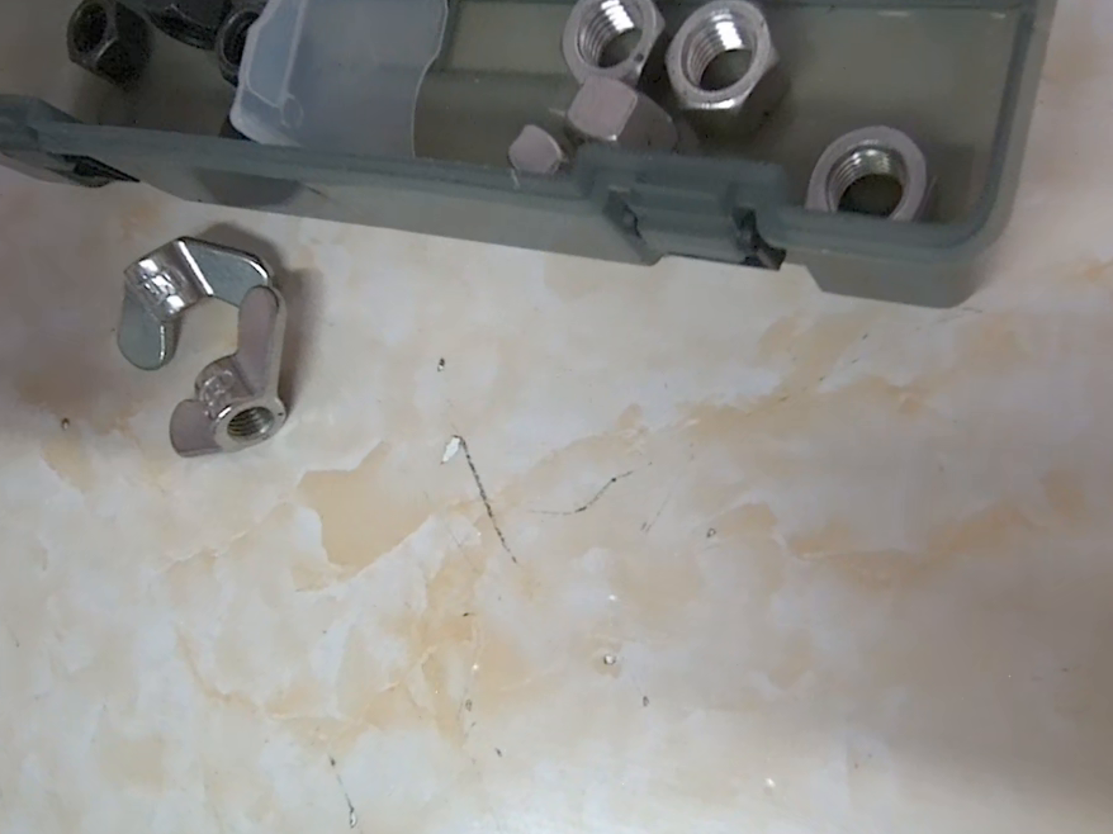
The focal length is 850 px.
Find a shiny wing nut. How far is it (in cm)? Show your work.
Location: (616, 115)
Opposite edges: (570, 104), (675, 124)
Apparent size = √((675 − 570)² + (124 − 104)²) = 107 px
Actual size ≈ 2.3 cm
Distance = focal length × actual size / apparent size = 850 × 2.3 / 107 = 18.3 cm
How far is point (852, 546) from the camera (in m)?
0.18
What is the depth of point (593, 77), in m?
0.18
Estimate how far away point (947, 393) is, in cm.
17.8
